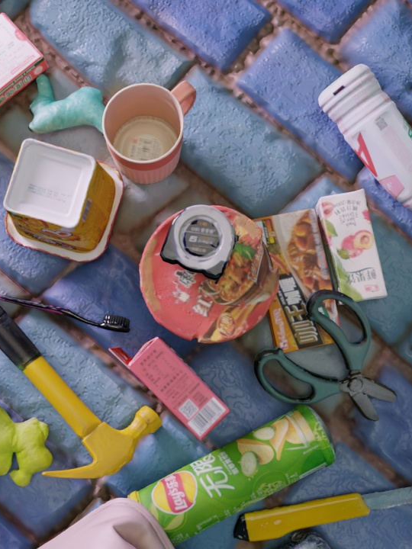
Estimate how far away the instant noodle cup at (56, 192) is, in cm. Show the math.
Opposite edges: (8, 185), (115, 217)
Real size across the line of sight ≈ 11.7 cm
Apparent size = √((115 - 8)² + (217 - 185)²) = 112 px
Focal length ≈ 700 px
Depth = focal length · real size / apparent size = 700 · 11.7 / 112 = 73.1 cm
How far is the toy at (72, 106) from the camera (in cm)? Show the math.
Opposite edges: (29, 106), (104, 106)
Real size across the line of sight ≈ 8.5 cm
Apparent size = 104 - 29 = 75 px
Depth = focal length · real size / apparent size = 700 · 8.5 / 75 = 79.3 cm
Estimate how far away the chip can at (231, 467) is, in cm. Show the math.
Opposite edges: (153, 517), (326, 427)
Real size across the line of sight ≈ 20.6 cm
Apparent size = √((326 - 153)² + (517 - 427)²) = 195 px
Depth = focal length · real size / apparent size = 700 · 20.6 / 195 = 73.9 cm
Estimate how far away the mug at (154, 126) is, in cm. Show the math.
Opposite edges: (147, 83), (147, 184)
Real size across the line of sight ≈ 10.9 cm
Apparent size = 184 - 83 = 101 px
Depth = focal length · real size / apparent size = 700 · 10.9 / 101 = 75.5 cm
